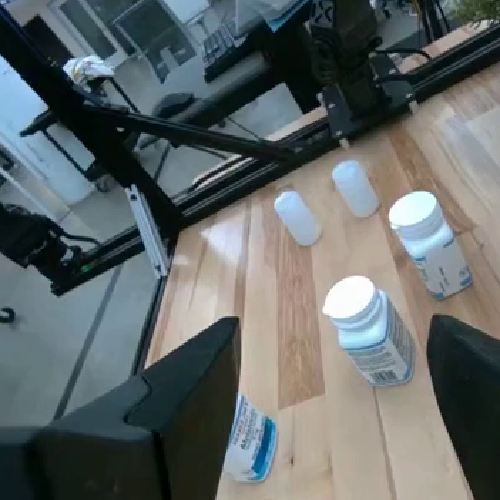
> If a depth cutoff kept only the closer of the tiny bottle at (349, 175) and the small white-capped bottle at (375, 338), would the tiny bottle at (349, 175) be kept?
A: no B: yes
A: no
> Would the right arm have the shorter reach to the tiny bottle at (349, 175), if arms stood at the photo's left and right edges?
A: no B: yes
B: yes
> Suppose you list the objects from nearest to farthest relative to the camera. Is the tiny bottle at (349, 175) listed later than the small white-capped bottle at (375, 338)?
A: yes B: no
A: yes
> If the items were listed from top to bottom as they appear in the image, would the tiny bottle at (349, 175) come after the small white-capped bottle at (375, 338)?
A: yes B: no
B: no
